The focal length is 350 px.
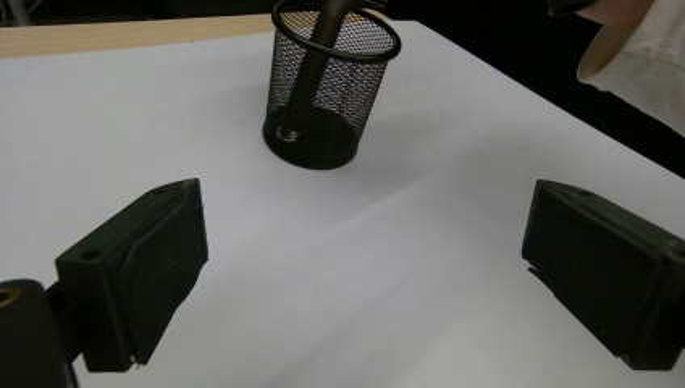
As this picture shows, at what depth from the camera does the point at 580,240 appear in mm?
74

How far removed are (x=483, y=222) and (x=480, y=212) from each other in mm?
11

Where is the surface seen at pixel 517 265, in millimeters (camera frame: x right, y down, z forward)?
(132, 54, 263)

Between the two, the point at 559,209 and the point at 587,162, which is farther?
the point at 587,162

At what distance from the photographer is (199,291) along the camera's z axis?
0.190 metres

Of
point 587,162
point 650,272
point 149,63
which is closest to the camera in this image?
point 650,272

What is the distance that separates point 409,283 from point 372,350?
5.3 centimetres

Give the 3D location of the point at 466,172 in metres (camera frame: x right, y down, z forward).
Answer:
(0.116, -0.021, 0.330)

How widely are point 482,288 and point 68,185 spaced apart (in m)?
0.275

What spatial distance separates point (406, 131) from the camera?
35.1cm

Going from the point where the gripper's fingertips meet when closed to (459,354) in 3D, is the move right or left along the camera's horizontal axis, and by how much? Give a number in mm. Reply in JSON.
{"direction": "right", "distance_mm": 58}

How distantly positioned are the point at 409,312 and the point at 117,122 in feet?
0.823

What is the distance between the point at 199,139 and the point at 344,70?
0.129m

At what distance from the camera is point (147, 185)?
0.230 m

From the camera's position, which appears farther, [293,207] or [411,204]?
[411,204]

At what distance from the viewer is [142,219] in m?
0.070

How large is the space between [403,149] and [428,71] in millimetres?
191

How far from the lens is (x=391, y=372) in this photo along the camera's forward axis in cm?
18.6

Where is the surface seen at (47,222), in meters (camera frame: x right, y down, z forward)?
(-0.166, 0.016, 0.195)

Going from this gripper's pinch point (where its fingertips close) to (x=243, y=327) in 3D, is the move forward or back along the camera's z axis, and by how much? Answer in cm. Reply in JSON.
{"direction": "forward", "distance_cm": 7.1}

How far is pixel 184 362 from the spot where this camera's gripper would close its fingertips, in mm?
127

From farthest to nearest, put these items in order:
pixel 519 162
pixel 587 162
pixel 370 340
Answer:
pixel 587 162, pixel 519 162, pixel 370 340

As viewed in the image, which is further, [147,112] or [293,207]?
[147,112]

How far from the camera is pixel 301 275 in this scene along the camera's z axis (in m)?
0.212

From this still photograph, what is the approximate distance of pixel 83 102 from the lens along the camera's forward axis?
0.878 ft

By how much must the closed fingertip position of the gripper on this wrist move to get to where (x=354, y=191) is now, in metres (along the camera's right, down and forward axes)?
(-0.001, -0.004, 0.163)

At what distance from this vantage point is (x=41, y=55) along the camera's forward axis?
0.323 meters
